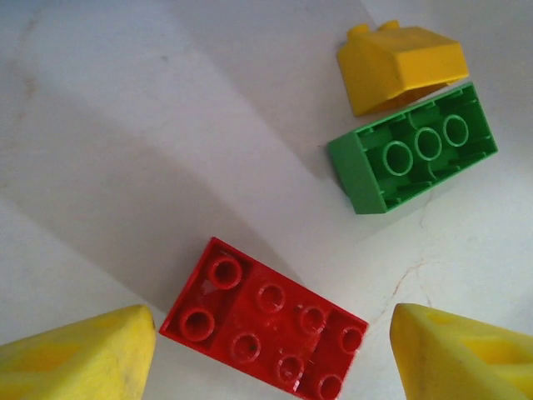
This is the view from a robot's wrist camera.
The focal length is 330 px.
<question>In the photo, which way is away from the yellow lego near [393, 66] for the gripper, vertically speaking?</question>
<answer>down</answer>
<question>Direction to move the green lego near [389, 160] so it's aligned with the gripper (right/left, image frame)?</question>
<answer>left</answer>
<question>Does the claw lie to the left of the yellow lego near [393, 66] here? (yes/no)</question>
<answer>Yes.</answer>
